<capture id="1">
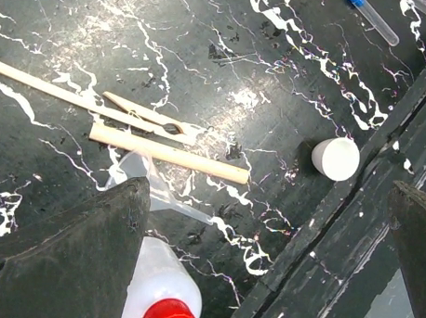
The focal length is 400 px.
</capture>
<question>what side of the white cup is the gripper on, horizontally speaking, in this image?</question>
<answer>Left.</answer>
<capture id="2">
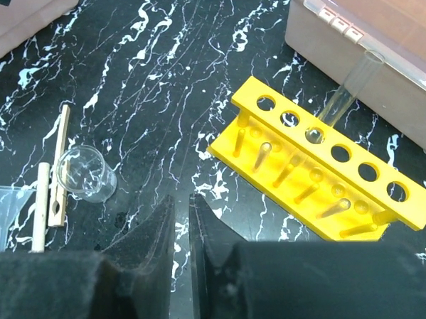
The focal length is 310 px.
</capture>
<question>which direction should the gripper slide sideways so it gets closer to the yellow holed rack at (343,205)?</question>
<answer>Right.</answer>
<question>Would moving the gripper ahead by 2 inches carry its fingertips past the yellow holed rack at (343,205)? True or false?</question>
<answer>False.</answer>
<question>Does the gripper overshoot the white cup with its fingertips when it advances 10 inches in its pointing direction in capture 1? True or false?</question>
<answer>True.</answer>
